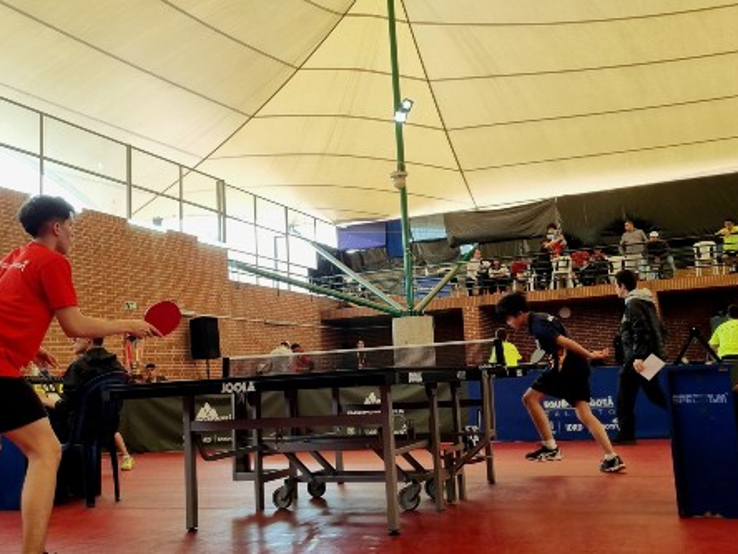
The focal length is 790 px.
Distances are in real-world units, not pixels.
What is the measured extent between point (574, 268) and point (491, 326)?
9.05 feet

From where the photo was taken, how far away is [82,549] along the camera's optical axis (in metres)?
4.39

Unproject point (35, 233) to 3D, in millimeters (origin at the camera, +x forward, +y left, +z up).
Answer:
(3678, 1585, 206)

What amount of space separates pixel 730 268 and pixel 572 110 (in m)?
5.65

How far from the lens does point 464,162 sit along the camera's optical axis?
19.2 m

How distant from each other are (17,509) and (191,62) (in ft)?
31.5

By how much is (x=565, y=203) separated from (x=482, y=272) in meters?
2.85

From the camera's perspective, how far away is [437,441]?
5181 mm

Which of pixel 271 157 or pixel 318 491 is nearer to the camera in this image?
pixel 318 491

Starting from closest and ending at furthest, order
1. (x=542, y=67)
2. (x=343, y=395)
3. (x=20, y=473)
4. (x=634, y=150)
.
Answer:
(x=20, y=473), (x=343, y=395), (x=542, y=67), (x=634, y=150)

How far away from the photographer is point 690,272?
1875 centimetres

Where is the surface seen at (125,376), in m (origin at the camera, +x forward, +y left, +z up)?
(6.73, 2.11, -0.86)

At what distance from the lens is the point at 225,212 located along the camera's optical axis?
60.8 ft

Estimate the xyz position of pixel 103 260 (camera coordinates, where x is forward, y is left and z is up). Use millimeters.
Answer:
(14385, 4908, 308)

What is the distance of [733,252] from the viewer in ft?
58.8

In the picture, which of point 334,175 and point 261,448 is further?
point 334,175

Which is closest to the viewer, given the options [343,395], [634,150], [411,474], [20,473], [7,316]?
[7,316]

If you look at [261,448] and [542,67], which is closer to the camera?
[261,448]

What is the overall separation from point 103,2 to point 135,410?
251 inches

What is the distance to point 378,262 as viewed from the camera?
24.8m

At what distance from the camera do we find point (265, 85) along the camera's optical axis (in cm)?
1589

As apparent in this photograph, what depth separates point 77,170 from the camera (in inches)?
562

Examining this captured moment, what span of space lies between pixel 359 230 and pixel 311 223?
7.13ft
